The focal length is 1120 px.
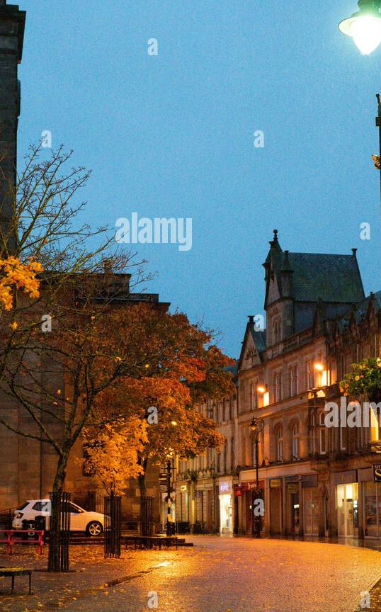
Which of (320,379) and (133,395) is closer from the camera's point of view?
(133,395)

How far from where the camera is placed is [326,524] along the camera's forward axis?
71.0m

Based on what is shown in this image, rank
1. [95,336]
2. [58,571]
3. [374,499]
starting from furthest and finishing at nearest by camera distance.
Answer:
[374,499] > [95,336] > [58,571]

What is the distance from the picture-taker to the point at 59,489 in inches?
1196

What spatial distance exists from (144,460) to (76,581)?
85.0ft

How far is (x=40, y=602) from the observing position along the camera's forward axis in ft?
68.8

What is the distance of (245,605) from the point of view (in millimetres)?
20033

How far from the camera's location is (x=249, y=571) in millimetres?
31189

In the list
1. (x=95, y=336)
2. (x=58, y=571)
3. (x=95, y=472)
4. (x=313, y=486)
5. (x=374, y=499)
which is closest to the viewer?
(x=58, y=571)

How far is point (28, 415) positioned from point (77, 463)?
16.1 feet

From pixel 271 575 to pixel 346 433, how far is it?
3908 cm

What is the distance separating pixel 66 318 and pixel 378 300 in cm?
3556

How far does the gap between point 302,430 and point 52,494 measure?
162 ft

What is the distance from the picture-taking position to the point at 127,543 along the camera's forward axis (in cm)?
4828

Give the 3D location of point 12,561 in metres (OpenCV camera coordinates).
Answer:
(-5.60, 8.02, 35.28)

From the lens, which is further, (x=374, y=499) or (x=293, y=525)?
(x=293, y=525)

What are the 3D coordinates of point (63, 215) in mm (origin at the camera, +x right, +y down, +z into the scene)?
(-3408, -2420, 29804)

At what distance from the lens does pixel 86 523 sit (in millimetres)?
48882

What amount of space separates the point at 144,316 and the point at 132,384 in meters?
6.15

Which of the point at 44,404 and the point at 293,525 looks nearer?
the point at 44,404

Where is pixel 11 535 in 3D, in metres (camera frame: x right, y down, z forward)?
(-7.10, 9.12, 44.50)

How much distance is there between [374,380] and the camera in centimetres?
1449

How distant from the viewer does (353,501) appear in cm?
6638
